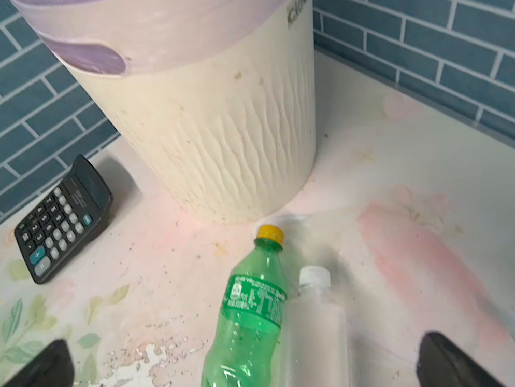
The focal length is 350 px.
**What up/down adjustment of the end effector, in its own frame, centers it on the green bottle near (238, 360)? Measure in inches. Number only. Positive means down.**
7.8

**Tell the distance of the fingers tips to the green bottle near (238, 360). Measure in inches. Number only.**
9.5

